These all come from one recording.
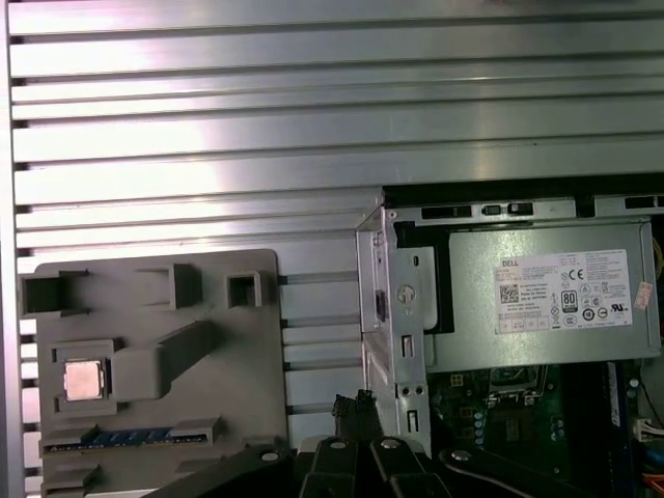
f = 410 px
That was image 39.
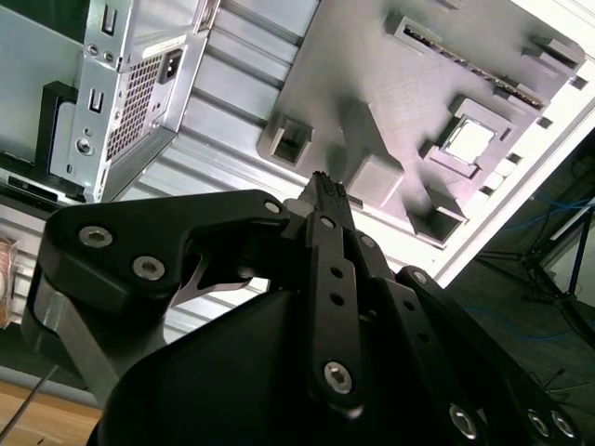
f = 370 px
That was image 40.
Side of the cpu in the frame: right.
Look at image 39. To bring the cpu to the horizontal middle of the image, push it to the right.
